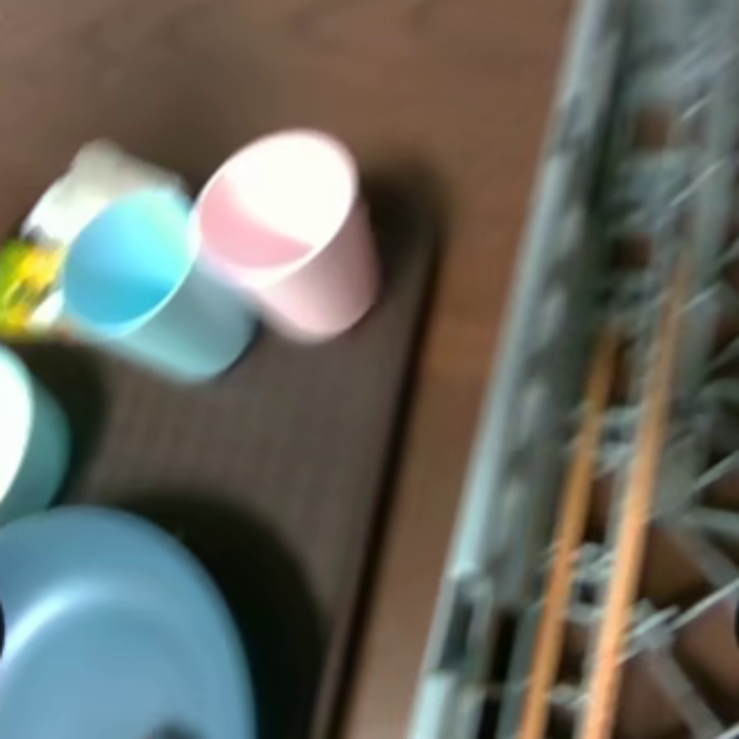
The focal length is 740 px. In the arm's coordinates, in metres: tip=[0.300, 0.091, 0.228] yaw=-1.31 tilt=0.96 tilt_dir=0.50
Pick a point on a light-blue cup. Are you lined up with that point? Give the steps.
Light-blue cup: at (167, 335)
Going straight down, the gripper lands at: (550, 697)
Gap right in the image ≈ -0.155 m
Gap up in the image ≈ 0.153 m
Image right, in the arm's axes = (cos(yaw), sin(yaw)) = (cos(-1.31), sin(-1.31)) = (0.258, -0.966)
Image up, in the arm's axes = (-sin(yaw), cos(yaw)) = (0.966, 0.258)
Move = gap right × image right + gap up × image up = -0.155 × (0.258, -0.966) + 0.153 × (0.966, 0.258) = (0.108, 0.189) m
Goal = tip + move = (0.300, 0.091) + (0.108, 0.189) = (0.408, 0.280) m
Distance to move = √(0.108² + 0.189²) = 0.218 m
Lined up (within 0.02 m)? 0.218 ≥ 0.02, so no
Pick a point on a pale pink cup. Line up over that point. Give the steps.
Pale pink cup: at (283, 221)
Going straight down, the gripper lands at: (550, 697)
Gap right in the image ≈ -0.102 m
Gap up in the image ≈ 0.214 m
Image right, in the arm's axes = (cos(yaw), sin(yaw)) = (cos(-1.31), sin(-1.31)) = (0.258, -0.966)
Image up, in the arm's axes = (-sin(yaw), cos(yaw)) = (0.966, 0.258)
Move = gap right × image right + gap up × image up = -0.102 × (0.258, -0.966) + 0.214 × (0.966, 0.258) = (0.180, 0.154) m
Goal = tip + move = (0.300, 0.091) + (0.180, 0.154) = (0.480, 0.245) m
Distance to move = √(0.180² + 0.154²) = 0.237 m
Lined up before moving (within 0.02 m)? 0.237 ≥ 0.02, so no
